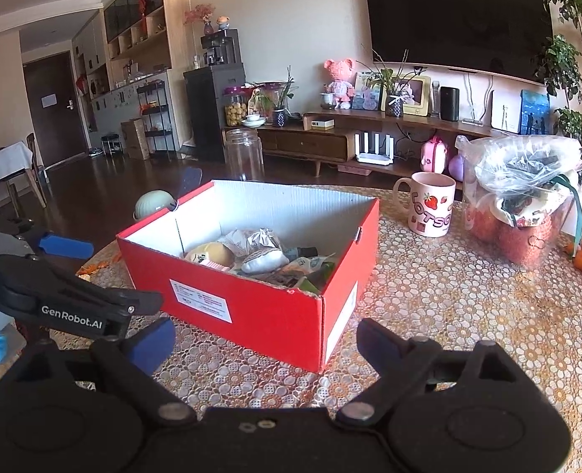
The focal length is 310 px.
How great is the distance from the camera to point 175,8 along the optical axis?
229.9 cm

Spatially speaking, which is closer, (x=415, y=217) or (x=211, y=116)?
(x=415, y=217)

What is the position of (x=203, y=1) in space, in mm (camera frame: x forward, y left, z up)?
(2276, 782, 2263)

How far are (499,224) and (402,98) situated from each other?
1479mm

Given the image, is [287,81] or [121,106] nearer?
[287,81]

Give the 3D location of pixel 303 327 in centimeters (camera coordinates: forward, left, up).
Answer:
(25.5, -1.1, -7.6)

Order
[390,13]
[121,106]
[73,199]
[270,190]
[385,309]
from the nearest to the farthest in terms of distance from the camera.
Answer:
[385,309] < [270,190] < [390,13] < [73,199] < [121,106]

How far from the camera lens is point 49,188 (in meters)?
2.97

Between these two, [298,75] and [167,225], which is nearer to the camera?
[167,225]

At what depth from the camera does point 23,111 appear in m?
2.52

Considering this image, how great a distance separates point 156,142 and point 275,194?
311.4cm

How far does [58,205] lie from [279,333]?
9.896 ft

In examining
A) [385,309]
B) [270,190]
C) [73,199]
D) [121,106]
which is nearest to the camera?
[385,309]

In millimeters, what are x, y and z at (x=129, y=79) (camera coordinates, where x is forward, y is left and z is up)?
(3282, 2041, 2068)

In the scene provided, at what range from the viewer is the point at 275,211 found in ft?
1.54

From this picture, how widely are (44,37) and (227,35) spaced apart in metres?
3.50

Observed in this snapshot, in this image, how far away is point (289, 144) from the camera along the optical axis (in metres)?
2.14

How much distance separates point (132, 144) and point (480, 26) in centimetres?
361.0

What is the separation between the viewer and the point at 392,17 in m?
1.51

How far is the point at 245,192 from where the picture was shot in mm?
480

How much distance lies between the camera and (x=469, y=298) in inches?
14.16

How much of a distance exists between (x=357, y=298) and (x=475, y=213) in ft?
0.87

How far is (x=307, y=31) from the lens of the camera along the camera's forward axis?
194.4 cm
